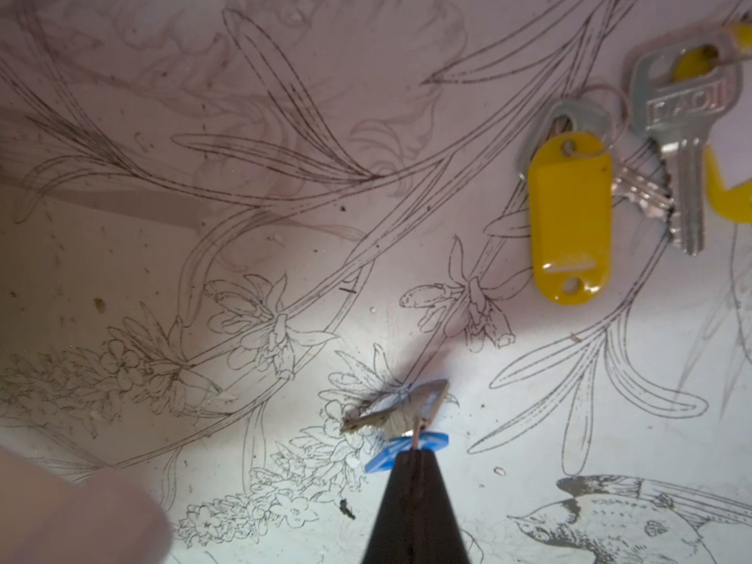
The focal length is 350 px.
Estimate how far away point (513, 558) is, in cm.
15.0
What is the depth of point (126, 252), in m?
0.134
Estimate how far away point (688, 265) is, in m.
0.105
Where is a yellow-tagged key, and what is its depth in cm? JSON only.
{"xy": [569, 182], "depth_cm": 9.9}
